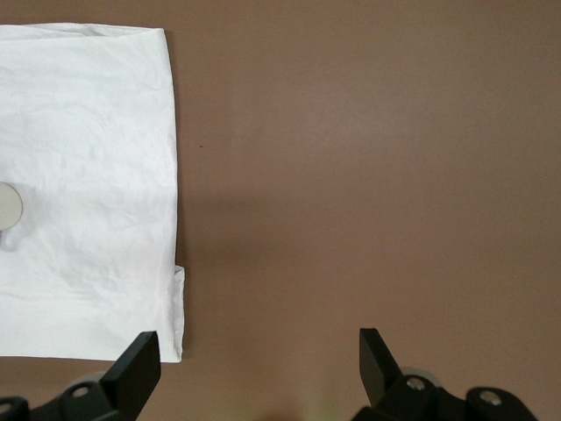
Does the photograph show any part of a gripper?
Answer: Yes, it does.
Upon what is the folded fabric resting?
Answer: The folded fabric is resting on a brown surface.
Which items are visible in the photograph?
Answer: The photograph shows a folded white cloth, a partly visible pale round object, a brown surface and two black gripper fingers.
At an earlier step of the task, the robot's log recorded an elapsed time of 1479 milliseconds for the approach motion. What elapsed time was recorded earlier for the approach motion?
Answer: The recorded elapsed time for the approach motion was 1479 milliseconds.
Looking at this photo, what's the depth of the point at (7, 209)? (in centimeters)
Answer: 57.1
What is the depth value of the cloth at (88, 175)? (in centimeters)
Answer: 60.1
